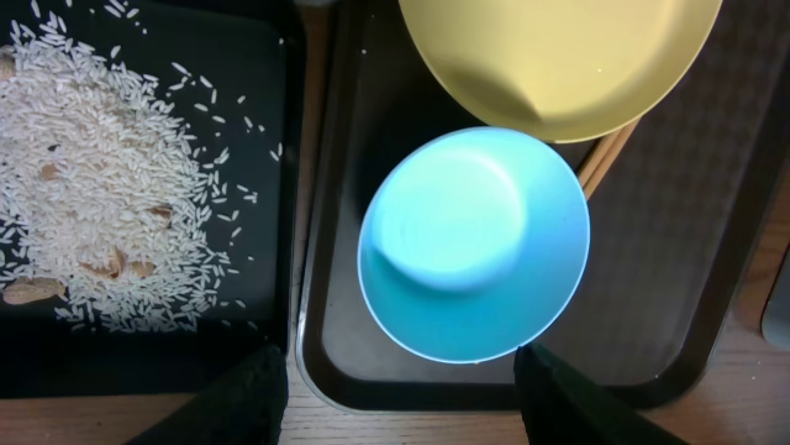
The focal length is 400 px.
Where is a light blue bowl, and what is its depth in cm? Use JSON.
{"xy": [475, 235], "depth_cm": 24.1}
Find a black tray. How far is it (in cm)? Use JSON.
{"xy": [681, 198], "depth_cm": 26.9}
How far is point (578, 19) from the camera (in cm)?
22.3
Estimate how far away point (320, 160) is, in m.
0.212
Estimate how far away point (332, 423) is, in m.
0.259
